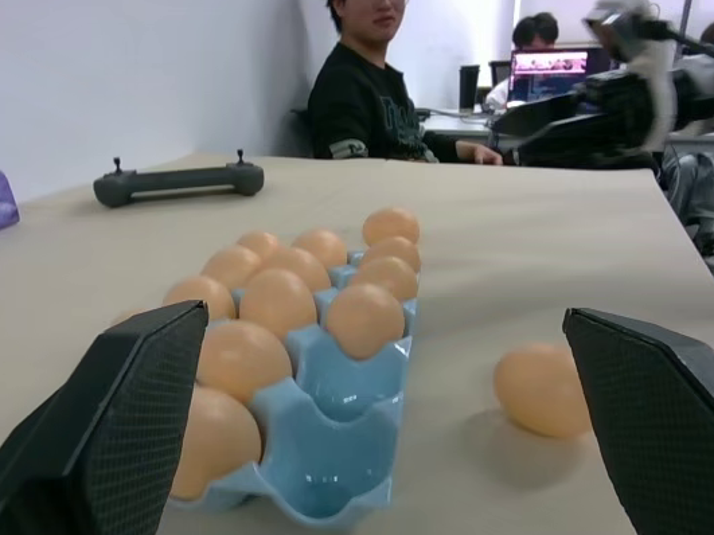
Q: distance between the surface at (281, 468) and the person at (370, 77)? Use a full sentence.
A string stretched from the surface at (281, 468) to the person at (370, 77) would measure 1171 millimeters.

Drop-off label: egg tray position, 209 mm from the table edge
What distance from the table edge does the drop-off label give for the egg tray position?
The label gives 209 mm from the table edge.

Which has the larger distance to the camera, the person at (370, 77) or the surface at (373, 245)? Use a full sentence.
Of the pair the person at (370, 77) and the surface at (373, 245), the one farther out is the person at (370, 77).

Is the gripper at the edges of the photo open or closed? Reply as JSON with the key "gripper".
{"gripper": "open"}

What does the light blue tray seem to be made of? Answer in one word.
Ceramic

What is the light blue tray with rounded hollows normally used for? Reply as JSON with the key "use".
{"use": "holding eggs"}

